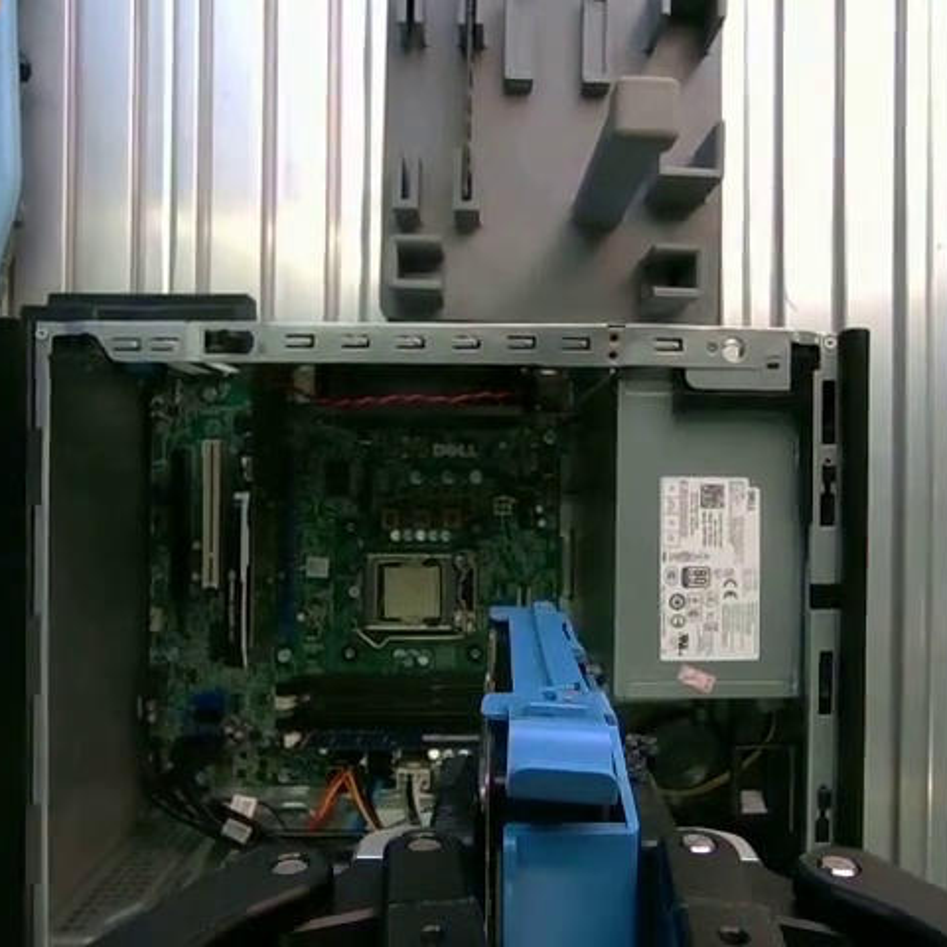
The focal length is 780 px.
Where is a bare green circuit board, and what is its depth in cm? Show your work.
Position in the image: (338, 543)
Edge pixels: (150, 578), (560, 583)
Size in pixels = √((560 − 150)² + (583 − 578)²) = 410 px
True size ≈ 24.3 cm
Distance from the camera = focal length × true size ÷ size in pixels = 780 × 24.3 ÷ 410 = 46.2 cm
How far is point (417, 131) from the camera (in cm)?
47.2
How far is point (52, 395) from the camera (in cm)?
31.4
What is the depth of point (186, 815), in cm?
40.9
